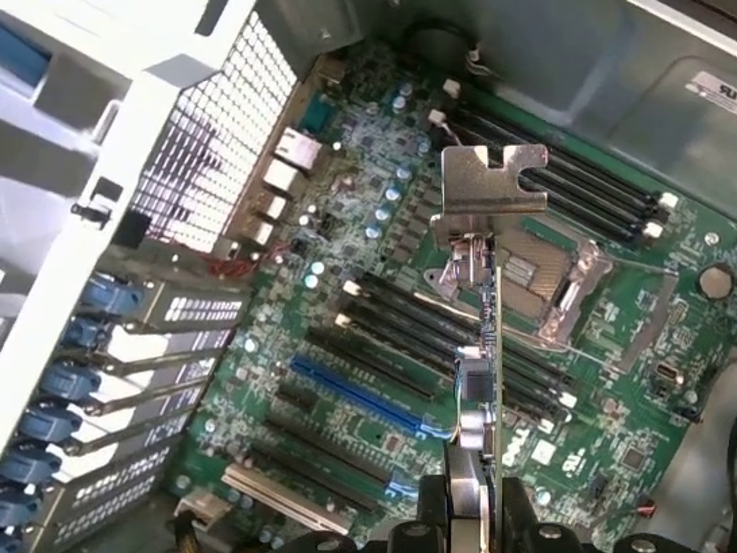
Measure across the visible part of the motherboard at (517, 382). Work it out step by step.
Actual size ~ 28.8 cm
Opposite edges: (261, 259), (671, 456)
Size in pixels = sqrt((671 - 261)**2 + (456 - 259)**2) = 455 px
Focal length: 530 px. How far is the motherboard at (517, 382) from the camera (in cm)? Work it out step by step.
Distance from the camera = focal length * actual size / size in pixels = 530 * 28.8 / 455 = 33.5 cm
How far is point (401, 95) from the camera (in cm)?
33.0
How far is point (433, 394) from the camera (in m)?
0.332
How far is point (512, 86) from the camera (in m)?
0.319
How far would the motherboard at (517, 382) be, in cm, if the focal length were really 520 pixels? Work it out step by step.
Distance from the camera = focal length * actual size / size in pixels = 520 * 28.8 / 455 = 32.9 cm
